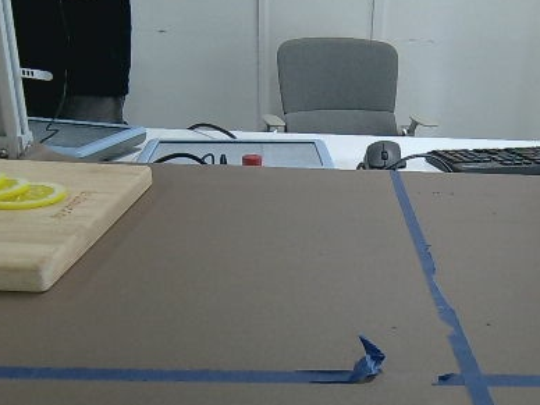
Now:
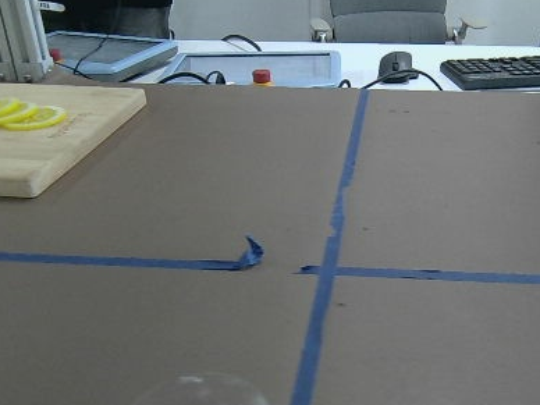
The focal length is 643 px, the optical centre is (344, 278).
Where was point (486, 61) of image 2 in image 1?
[472, 152]
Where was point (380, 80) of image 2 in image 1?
[372, 167]
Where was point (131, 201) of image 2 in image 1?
[176, 294]
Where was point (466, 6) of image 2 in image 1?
[411, 106]
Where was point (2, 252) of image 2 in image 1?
[17, 367]
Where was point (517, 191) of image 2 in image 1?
out of view
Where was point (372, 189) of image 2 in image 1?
[466, 277]
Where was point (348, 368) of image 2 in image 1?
out of view
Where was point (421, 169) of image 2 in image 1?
[507, 253]
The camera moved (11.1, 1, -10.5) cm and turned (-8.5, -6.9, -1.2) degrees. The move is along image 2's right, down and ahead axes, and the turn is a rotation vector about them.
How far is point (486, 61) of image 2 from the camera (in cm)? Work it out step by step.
In image 1: (472, 152)
Lens distortion: small
Without the rotation = (472, 152) rotated by (8.5, 6.9, 1.2) degrees = (566, 47)
Parallax in x = 566 - 486 = 80 px
Pixels from centre = 566 - 344 = 222 px
Depth = (focal length * move right - pixels from centre * move ahead) / parallax = (643 * 11.1 - 222 * (-10.5)) / 80 = (7137.3 - (-2331)) / 80 = 9468.3 / 80 = 118.4 cm
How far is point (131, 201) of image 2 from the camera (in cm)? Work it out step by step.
In image 1: (176, 294)
Lens distortion: small
Without the rotation = (176, 294) rotated by (8.5, 6.9, 1.2) degrees = (256, 196)
Parallax in x = 256 - 131 = 125 px
Pixels from centre = 256 - 344 = -88 px
Depth = (focal length * move right - pixels from centre * move ahead) / parallax = (643 * 11.1 - (-88) * (-10.5)) / 125 = (7137.3 - 924) / 125 = 6213.3 / 125 = 49.7 cm
